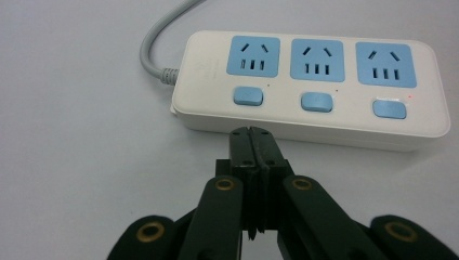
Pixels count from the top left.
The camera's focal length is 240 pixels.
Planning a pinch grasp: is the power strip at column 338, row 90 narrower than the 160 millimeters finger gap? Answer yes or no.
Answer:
yes
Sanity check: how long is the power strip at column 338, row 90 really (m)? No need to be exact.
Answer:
about 0.17 meters
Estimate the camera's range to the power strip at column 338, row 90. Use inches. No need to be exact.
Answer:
about 6 inches
